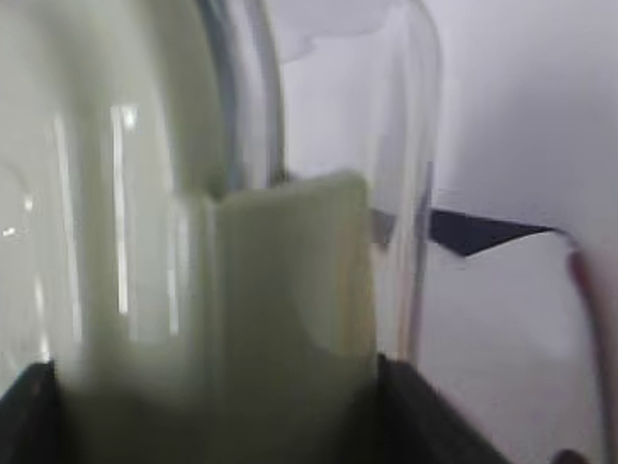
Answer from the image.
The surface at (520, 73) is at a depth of 42.5 cm.
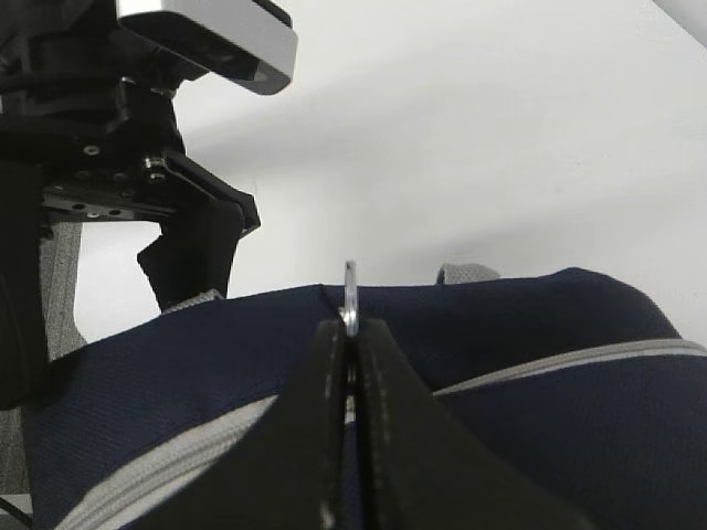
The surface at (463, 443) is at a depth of 7.4 cm.
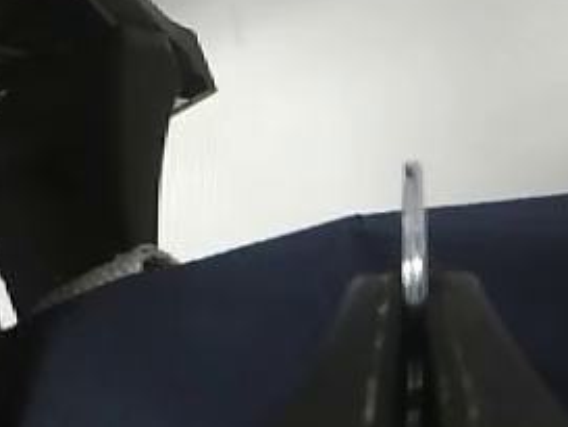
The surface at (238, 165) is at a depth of 49.7 cm.
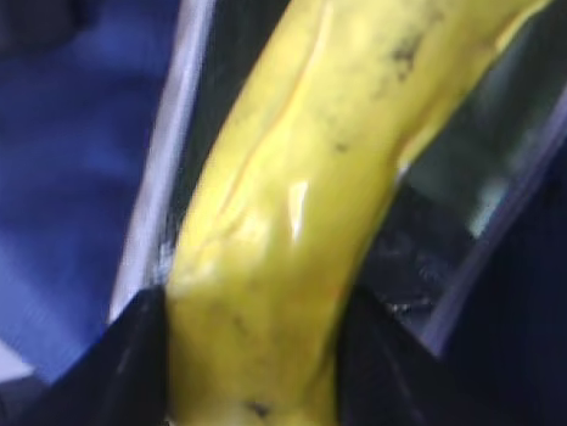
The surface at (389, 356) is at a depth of 9.0 cm.
